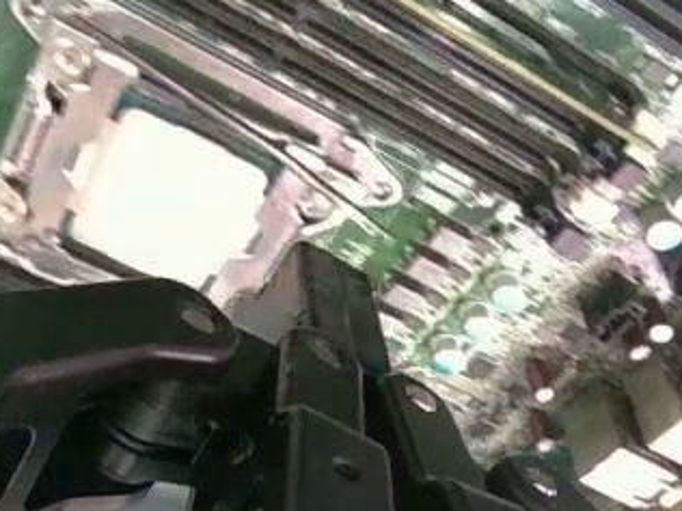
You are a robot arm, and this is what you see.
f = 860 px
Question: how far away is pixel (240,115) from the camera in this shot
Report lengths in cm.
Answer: ~20.8 cm.

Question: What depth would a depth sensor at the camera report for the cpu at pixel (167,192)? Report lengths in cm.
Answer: ~21.4 cm.

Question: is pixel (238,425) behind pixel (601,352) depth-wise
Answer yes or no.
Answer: No.

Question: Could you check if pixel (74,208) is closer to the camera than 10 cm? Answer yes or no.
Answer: No.

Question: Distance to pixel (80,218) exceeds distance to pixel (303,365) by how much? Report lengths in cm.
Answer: ~10.2 cm.

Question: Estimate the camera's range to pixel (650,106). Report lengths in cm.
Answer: ~21.4 cm.

